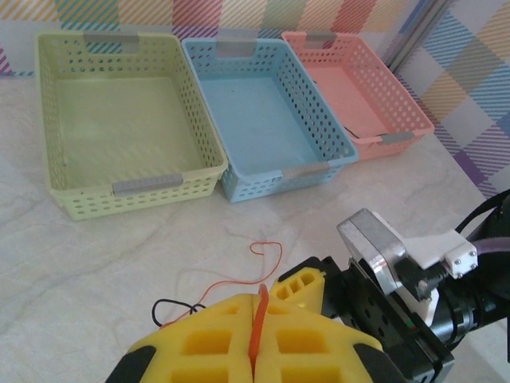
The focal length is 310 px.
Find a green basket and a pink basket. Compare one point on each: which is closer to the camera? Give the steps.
Green basket: at (131, 140), depth ≈ 48.6 cm
Pink basket: at (383, 120), depth ≈ 67.2 cm
Depths: 48.6 < 67.2
Closer: green basket
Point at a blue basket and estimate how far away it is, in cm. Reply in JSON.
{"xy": [284, 140], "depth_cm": 56.8}
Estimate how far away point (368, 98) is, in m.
0.699
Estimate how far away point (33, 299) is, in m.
0.343
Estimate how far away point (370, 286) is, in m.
0.226
